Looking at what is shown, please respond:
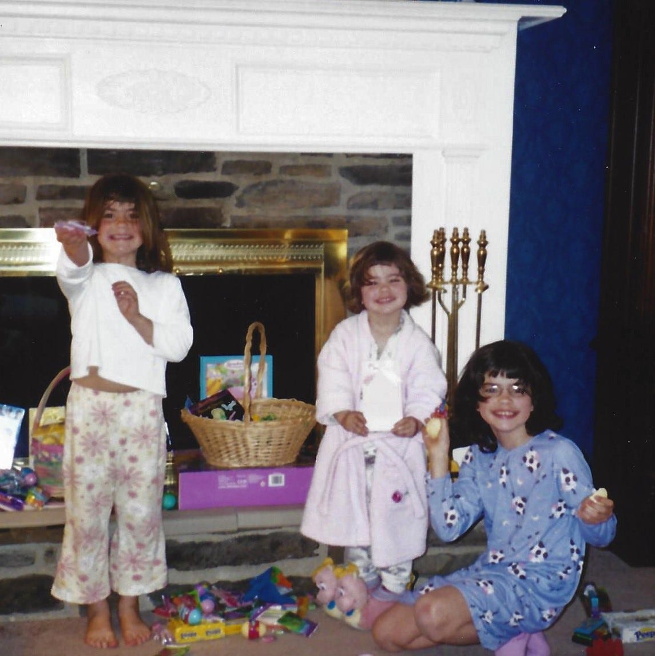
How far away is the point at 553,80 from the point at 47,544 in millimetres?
2190

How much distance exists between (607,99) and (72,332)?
194cm

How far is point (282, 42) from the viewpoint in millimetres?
2295

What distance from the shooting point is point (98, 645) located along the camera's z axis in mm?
2039

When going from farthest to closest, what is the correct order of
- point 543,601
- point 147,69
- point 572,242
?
point 572,242 > point 147,69 > point 543,601

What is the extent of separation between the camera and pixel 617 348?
257 cm

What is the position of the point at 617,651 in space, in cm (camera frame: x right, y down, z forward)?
(75, 83, 198)

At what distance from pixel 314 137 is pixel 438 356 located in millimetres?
769

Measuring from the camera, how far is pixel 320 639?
2111 mm

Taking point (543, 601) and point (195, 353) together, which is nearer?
point (543, 601)

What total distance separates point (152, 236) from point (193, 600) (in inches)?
40.6

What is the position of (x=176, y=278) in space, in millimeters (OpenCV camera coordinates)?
(-425, -139, 2160)

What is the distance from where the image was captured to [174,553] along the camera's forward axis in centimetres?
226

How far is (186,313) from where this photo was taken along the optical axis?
7.01ft

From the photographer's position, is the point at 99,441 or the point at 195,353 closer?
the point at 99,441

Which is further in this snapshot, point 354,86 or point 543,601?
point 354,86

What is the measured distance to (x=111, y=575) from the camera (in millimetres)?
2125

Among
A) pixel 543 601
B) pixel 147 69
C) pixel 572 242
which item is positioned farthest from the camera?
pixel 572 242

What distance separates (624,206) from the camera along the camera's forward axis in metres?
2.54

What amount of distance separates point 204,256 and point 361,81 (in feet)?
2.41

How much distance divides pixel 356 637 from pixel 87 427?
3.05ft

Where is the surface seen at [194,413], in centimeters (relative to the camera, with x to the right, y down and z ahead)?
(-42, 27, 243)

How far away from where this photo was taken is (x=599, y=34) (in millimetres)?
2635
